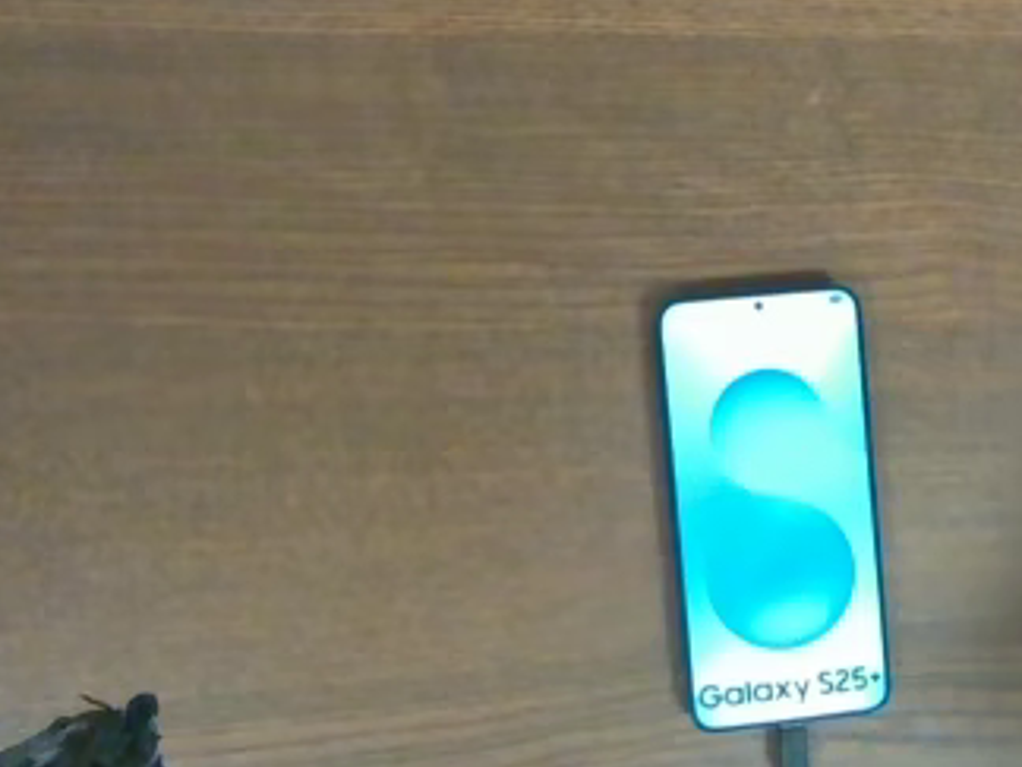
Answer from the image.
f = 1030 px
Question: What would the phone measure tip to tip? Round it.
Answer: Probably 6 in.

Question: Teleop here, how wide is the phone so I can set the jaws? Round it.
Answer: I'd estimate 3 in.

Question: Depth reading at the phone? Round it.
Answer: The camera is 15 in from the phone.

